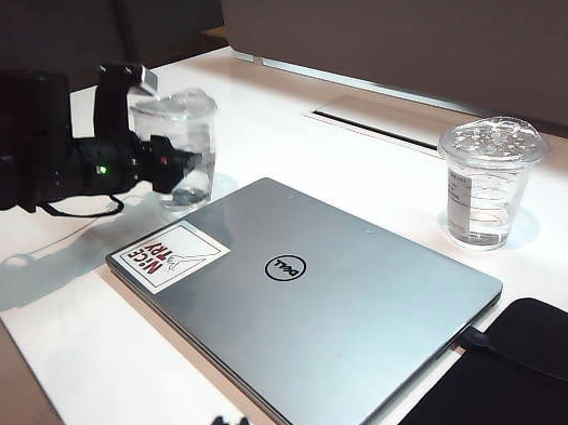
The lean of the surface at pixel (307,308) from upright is 90°.
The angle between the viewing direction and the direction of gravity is 59°.
